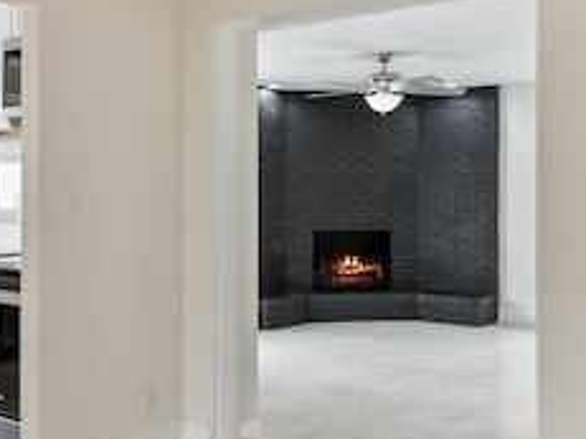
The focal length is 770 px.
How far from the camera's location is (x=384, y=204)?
26.8 feet

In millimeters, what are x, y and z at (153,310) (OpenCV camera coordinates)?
(-674, 435, 3634)

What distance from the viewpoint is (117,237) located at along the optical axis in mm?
3433

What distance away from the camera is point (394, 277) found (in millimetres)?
8165

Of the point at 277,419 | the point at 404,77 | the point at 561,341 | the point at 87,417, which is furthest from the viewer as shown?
the point at 404,77

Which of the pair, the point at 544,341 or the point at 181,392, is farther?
the point at 181,392

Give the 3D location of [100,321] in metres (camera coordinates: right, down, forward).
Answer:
(-0.86, 0.45, 3.37)

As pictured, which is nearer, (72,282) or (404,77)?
(72,282)

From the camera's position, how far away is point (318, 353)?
243 inches

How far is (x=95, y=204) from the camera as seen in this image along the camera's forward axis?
3.32 m

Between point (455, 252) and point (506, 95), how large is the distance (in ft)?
5.45

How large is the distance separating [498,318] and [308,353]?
264 centimetres

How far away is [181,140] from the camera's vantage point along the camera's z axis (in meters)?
3.75

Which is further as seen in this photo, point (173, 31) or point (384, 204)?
point (384, 204)

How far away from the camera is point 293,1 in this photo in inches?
132

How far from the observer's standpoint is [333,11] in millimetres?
3382

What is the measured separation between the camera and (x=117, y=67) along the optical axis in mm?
3417

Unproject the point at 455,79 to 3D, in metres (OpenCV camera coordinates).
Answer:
(1.53, -1.34, 7.50)

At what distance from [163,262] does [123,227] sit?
1.06 feet

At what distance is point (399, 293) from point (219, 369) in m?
4.60

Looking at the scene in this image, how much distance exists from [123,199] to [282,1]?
44.7 inches

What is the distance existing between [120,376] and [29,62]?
57.0 inches

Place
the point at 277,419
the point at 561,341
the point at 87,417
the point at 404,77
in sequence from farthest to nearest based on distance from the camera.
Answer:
the point at 404,77 > the point at 277,419 > the point at 87,417 > the point at 561,341
